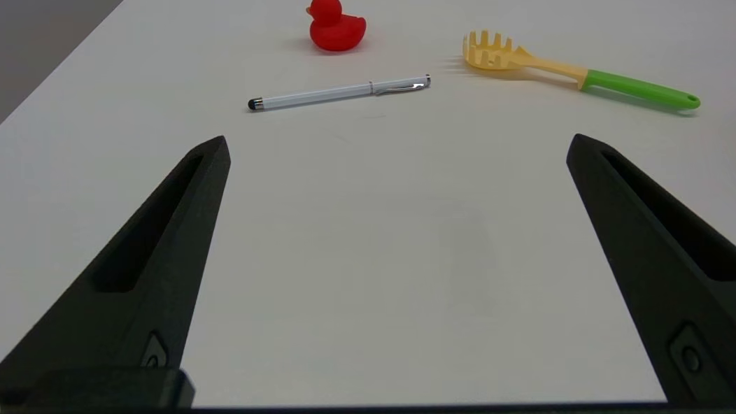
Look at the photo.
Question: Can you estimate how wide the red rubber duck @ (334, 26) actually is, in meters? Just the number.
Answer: 0.037

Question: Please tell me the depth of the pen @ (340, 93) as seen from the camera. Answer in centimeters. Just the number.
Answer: 34.3

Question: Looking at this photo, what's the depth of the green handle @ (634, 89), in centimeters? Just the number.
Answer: 32.6

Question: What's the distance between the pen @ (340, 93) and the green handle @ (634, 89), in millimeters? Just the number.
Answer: 216

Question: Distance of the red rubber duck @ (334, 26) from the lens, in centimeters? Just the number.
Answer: 39.1

